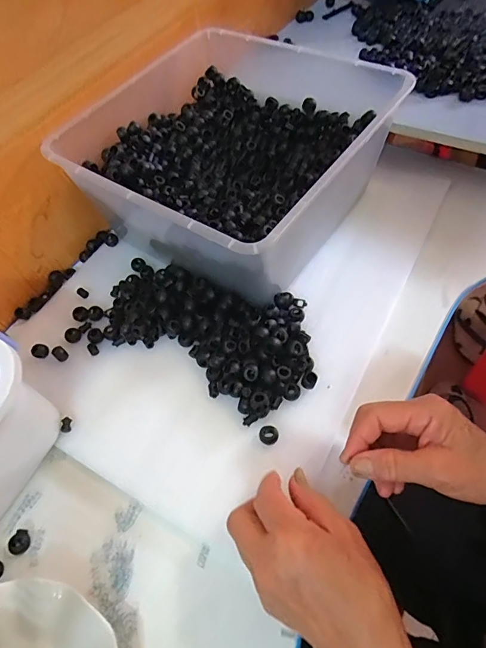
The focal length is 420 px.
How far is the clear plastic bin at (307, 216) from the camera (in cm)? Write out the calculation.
Edge pixels: (63, 126), (318, 252)
True span ≈ 33.8 cm
Apparent span = √((318 − 63)² + (252 − 126)²) = 284 px
Depth = focal length × true span ÷ apparent span = 420 × 33.8 ÷ 284 = 50.0 cm
